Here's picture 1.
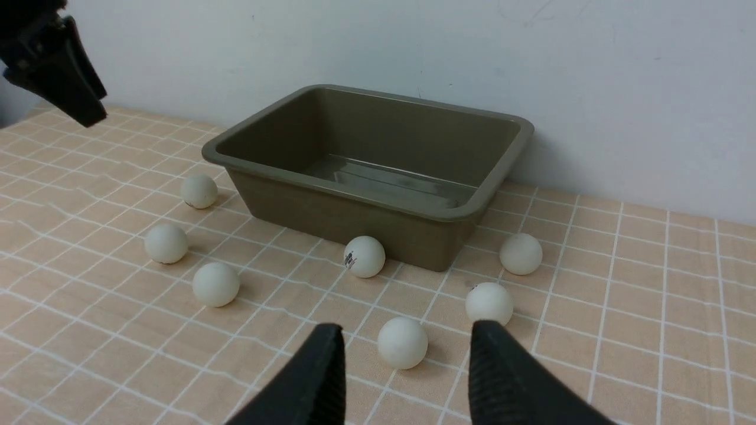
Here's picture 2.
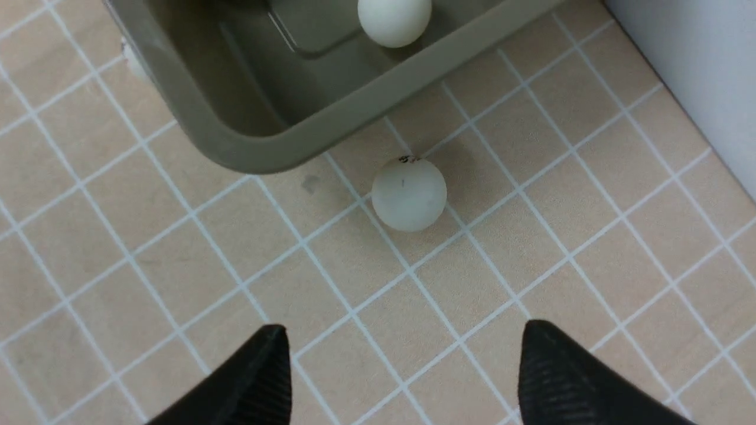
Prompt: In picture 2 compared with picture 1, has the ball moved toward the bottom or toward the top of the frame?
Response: Toward the top

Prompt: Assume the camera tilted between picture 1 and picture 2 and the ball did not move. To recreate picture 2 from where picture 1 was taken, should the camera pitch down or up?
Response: Down

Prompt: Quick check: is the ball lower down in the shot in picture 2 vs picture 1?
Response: No

